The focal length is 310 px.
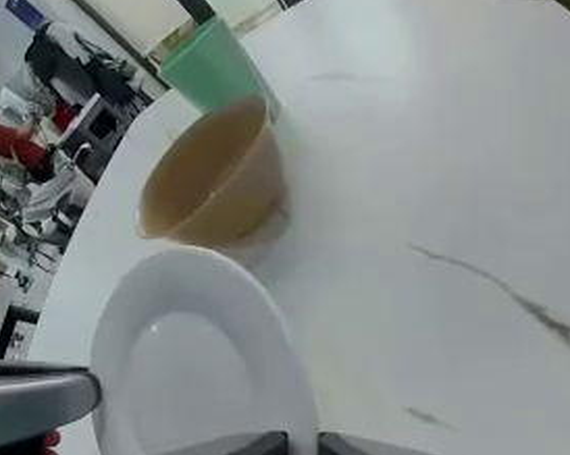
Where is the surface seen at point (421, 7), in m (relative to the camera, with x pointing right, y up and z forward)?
(0.126, 0.219, 0.265)

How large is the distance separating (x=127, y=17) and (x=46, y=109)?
1404 mm

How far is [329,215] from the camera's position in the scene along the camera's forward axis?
0.176 meters

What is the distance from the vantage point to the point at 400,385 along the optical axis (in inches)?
4.13

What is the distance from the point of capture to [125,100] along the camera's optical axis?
112.19 inches

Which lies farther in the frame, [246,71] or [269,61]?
[269,61]

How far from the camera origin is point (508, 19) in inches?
7.47

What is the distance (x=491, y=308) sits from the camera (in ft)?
0.331

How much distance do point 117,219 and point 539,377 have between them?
0.448 meters

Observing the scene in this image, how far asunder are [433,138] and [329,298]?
0.106 m

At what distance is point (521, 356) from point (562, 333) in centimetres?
1.7

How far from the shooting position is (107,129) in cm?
290.0

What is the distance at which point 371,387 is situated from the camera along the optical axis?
0.111 m

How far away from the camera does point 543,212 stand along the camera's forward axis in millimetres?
108

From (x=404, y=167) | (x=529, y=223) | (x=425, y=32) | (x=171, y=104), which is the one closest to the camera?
(x=529, y=223)

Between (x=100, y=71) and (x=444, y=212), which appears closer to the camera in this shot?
(x=444, y=212)

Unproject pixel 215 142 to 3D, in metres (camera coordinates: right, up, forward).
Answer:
(-0.053, 0.066, 0.241)

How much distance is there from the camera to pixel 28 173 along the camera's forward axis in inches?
95.73

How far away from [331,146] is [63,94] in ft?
11.945

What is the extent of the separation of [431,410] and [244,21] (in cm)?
334.8

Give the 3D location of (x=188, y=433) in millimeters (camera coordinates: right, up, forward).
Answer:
(-48, -96, 126)

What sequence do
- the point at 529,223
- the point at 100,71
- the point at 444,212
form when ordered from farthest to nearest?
the point at 100,71 > the point at 444,212 > the point at 529,223

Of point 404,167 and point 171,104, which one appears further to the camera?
point 171,104
